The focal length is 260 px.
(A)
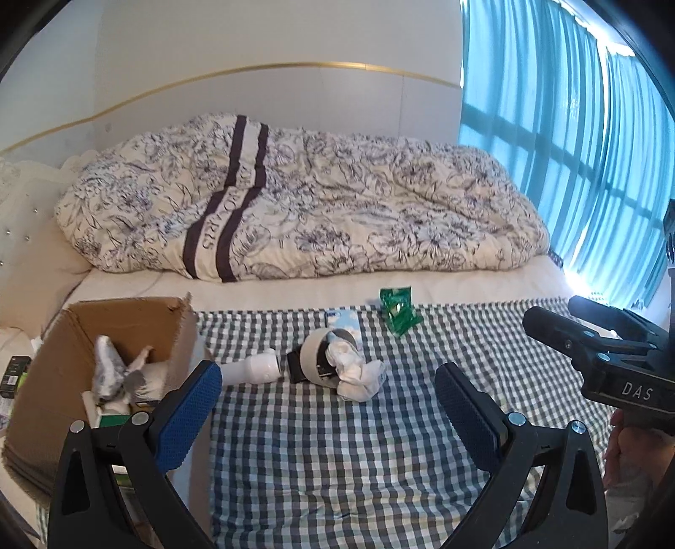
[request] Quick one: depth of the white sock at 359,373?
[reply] approx. 12.5 inches
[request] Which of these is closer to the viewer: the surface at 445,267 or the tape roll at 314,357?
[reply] the tape roll at 314,357
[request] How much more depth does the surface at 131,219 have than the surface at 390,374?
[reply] approx. 8.0 inches
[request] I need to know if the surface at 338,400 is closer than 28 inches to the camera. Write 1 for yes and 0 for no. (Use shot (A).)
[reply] 1
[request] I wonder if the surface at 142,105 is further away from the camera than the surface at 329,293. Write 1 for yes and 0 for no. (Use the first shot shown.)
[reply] 1
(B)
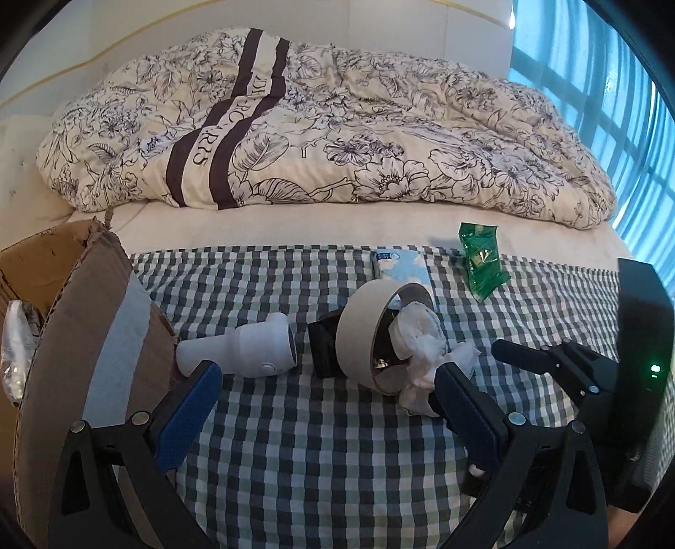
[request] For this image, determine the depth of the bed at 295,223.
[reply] approx. 13.1 inches
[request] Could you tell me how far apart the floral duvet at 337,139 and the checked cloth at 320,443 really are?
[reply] approx. 15.5 inches
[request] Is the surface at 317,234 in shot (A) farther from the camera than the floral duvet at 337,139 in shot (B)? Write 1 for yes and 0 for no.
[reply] 1
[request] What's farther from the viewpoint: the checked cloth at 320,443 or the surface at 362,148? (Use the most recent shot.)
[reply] the surface at 362,148
